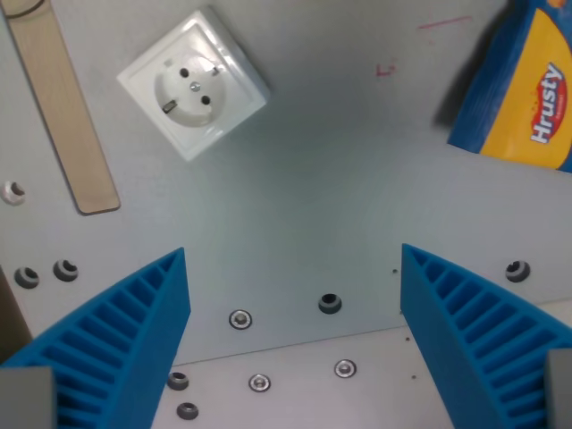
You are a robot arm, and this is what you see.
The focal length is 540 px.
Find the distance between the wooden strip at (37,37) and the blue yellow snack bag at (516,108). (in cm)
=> 29.6 cm.
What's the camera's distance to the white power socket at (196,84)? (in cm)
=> 31.6 cm.
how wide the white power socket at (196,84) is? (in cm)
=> 6.6 cm.
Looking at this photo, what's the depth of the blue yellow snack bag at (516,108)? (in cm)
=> 32.5 cm.
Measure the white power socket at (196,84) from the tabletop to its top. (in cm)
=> 5.1 cm.
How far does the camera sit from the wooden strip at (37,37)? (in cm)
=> 33.9 cm.
